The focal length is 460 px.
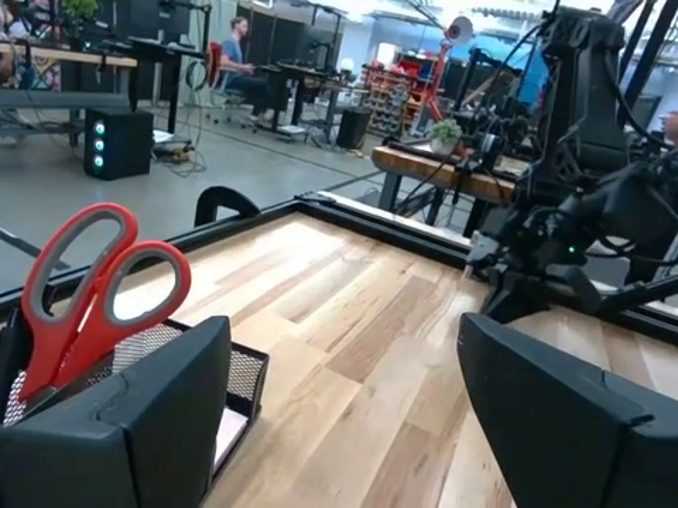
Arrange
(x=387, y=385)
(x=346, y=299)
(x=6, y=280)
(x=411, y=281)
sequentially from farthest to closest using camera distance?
(x=6, y=280) > (x=411, y=281) > (x=346, y=299) > (x=387, y=385)

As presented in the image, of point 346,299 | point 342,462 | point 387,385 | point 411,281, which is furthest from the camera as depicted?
point 411,281

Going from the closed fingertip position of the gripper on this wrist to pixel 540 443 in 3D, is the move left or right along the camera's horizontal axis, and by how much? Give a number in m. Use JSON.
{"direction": "right", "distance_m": 0.031}

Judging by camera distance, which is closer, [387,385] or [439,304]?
[387,385]

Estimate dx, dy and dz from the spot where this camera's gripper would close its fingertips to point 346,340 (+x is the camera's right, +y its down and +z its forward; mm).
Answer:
(4, 69, 362)

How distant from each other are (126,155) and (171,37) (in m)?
1.363

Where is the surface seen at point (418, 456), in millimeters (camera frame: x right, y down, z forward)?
(60, 153, 346)

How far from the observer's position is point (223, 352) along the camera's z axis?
9.5cm

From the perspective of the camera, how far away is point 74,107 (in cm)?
332.3

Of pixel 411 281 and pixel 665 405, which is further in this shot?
pixel 411 281

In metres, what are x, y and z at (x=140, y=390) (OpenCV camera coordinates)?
(-0.029, 0.020, 0.066)

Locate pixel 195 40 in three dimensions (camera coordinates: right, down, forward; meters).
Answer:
(-1.395, -2.077, 4.359)

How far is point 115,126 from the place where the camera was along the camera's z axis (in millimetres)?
3357

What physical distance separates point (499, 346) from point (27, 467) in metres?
0.078

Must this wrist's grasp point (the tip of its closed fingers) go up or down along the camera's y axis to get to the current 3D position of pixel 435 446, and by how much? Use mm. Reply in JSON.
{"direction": "down", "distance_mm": 131}

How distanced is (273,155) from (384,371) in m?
4.962

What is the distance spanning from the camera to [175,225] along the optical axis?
2.914 m

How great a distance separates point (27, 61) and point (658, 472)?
3.818 metres

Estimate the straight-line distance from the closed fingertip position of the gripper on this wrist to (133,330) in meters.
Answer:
0.154

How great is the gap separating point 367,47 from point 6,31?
3.453 meters

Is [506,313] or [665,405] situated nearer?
[665,405]

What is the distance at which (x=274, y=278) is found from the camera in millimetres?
567

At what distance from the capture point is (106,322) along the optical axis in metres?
0.216

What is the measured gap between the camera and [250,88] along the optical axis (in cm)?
531.3

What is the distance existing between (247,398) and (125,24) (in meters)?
4.178

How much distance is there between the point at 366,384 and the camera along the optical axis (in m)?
0.412

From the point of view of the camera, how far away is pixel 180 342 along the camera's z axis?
0.280 feet
